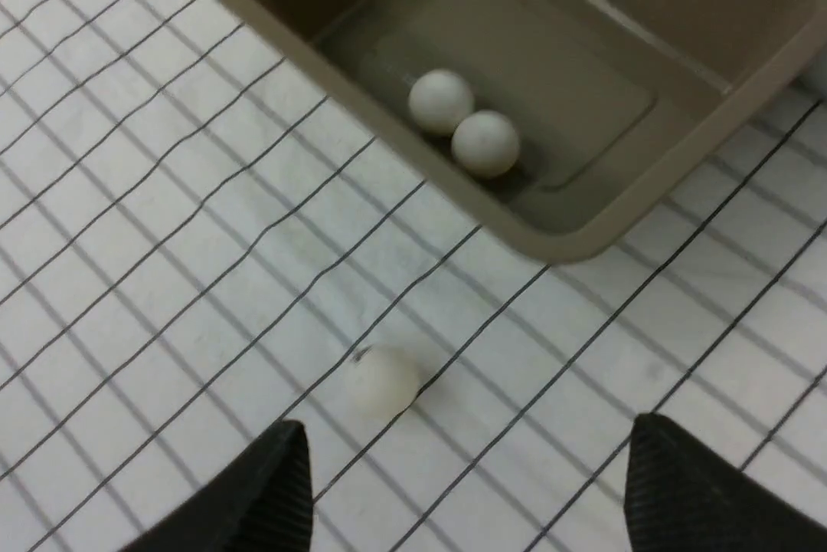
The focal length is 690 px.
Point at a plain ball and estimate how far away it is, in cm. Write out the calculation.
Position in the image: (440, 96)
Edges: (417, 124), (462, 78)
Span in the image = sqrt((462 - 417)^2 + (124 - 78)^2) = 64 px
Physical span: about 3.9 cm
Depth = focal length * physical span / span in the image = 690 * 3.9 / 64 = 42.0 cm
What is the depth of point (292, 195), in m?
0.448
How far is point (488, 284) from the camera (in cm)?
40.5
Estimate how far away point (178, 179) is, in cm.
46.7
